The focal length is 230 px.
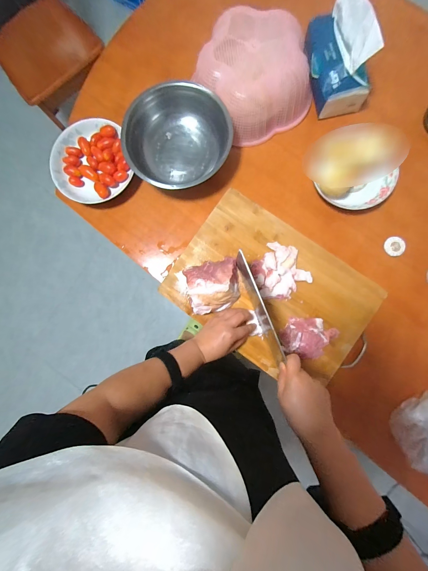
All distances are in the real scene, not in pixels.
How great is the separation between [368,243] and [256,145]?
0.33 metres

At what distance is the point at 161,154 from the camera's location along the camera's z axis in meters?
0.53

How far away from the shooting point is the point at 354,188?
1.520ft

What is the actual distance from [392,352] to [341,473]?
0.30 meters

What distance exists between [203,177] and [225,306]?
11.53 inches

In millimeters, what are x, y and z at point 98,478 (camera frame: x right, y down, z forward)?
(-75, 125, 149)

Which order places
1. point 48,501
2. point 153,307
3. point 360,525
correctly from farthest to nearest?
point 153,307 > point 360,525 > point 48,501

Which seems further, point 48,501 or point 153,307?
point 153,307

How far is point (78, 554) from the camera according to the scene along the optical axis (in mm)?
125

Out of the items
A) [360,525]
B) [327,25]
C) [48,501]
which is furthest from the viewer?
[327,25]

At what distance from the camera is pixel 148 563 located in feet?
0.45

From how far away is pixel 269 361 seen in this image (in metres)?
0.47

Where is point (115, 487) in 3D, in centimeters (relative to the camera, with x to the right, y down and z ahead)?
(-6.2, 12.7, 14.5)

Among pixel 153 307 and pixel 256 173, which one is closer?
pixel 256 173

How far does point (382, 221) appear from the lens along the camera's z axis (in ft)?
1.62

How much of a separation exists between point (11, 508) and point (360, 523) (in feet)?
1.05

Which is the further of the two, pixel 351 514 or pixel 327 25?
pixel 327 25

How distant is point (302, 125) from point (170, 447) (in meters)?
0.63

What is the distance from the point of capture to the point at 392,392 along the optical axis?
45.4cm

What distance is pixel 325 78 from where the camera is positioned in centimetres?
46.4

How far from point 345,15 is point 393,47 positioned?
0.501 feet

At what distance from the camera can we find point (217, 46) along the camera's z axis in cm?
45.4

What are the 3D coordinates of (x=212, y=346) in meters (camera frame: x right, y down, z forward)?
(-0.002, 0.111, 0.417)
